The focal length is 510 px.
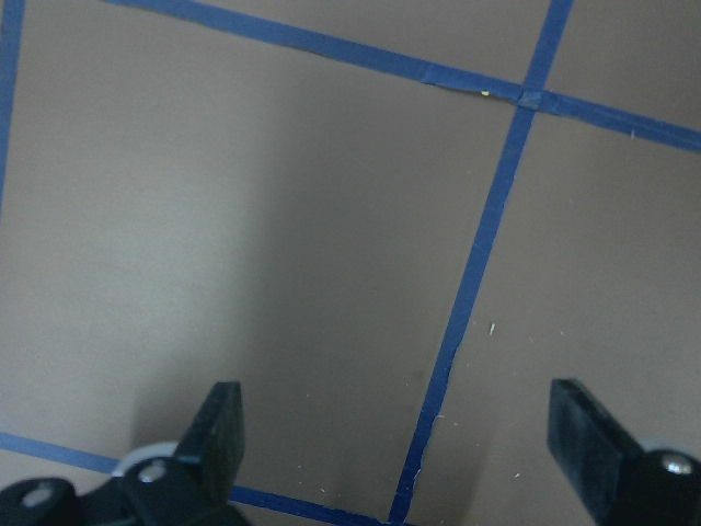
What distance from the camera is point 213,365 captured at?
268mm

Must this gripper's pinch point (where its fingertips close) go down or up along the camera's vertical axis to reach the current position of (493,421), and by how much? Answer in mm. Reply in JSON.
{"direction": "down", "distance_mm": 46}

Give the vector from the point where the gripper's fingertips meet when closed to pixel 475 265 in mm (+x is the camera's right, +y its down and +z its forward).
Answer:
(47, -37, 97)

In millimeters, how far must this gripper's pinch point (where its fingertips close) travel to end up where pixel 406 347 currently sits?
106

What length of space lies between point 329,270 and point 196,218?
70 mm

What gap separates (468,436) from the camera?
0.274 m

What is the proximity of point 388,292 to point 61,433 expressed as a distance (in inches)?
7.58

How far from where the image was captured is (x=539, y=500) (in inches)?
11.02

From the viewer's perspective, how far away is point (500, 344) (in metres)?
0.264

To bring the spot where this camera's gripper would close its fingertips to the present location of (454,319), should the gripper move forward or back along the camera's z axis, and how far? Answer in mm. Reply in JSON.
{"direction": "forward", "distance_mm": 102}

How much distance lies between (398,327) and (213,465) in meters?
0.156

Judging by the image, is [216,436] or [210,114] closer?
[216,436]

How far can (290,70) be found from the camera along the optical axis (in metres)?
0.240

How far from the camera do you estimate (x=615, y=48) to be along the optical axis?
0.775ft

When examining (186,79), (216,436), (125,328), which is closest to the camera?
(216,436)

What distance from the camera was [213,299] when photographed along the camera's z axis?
10.28 inches

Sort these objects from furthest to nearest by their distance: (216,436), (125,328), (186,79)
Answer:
(125,328) → (186,79) → (216,436)

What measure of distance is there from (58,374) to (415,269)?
0.196m

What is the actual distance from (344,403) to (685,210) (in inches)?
7.72

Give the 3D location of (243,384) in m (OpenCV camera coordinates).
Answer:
(-0.061, 0.064, 0.270)

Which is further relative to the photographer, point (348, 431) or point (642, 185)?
point (348, 431)

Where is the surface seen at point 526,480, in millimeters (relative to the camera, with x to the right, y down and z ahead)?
(91, 119, 278)

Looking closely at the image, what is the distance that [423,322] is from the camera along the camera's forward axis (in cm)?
26.2

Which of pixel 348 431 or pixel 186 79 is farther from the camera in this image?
pixel 348 431

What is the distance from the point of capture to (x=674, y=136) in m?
0.243

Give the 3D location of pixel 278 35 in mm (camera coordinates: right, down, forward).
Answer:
(-37, -104, 236)

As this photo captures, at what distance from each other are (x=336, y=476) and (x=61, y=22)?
26.4 centimetres
